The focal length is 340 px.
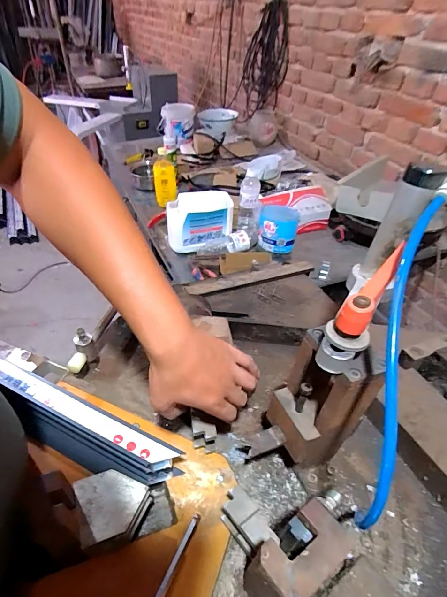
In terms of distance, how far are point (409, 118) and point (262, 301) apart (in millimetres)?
1170

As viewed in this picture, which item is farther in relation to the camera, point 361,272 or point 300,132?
point 300,132

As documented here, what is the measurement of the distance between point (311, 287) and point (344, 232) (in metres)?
0.585

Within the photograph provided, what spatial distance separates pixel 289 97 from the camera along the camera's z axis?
2084 millimetres

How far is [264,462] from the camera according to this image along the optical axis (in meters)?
0.463

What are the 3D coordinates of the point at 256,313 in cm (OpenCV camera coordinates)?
(5.8, 3.2, 64.3)

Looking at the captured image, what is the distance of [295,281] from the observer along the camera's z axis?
2.440 ft

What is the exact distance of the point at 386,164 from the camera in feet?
4.392

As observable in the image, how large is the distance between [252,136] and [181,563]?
2257mm

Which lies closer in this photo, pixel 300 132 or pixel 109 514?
pixel 109 514

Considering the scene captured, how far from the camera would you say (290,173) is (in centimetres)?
182.7

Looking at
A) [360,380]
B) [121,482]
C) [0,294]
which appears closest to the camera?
[360,380]

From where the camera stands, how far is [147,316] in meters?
0.325

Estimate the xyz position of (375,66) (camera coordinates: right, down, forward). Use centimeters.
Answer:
(56.2, -86.4, 144.7)

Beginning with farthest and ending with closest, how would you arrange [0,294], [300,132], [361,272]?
[0,294] > [300,132] > [361,272]

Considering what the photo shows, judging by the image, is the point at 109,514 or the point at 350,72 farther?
the point at 350,72

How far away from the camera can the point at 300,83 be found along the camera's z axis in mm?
1966

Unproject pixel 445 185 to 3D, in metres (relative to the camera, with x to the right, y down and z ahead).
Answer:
(0.195, -0.097, 0.335)

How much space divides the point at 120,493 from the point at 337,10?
204.7cm

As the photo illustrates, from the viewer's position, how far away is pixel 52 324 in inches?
82.15

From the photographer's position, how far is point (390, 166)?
133.7cm

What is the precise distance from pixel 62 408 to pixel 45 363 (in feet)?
0.580

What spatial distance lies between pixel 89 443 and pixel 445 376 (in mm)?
553
